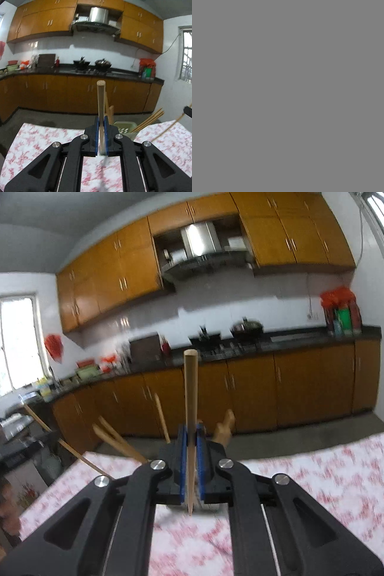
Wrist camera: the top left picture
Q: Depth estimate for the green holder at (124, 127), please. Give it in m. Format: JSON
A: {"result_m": 0.34}
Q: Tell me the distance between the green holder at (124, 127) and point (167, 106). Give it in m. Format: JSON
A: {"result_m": 1.77}
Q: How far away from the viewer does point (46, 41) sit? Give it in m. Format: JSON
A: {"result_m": 1.51}
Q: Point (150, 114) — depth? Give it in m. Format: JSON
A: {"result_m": 1.90}
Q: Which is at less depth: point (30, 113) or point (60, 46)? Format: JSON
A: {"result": "point (30, 113)"}
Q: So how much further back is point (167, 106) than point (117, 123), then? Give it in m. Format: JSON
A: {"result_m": 1.12}
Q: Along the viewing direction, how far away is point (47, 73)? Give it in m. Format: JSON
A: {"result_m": 1.26}
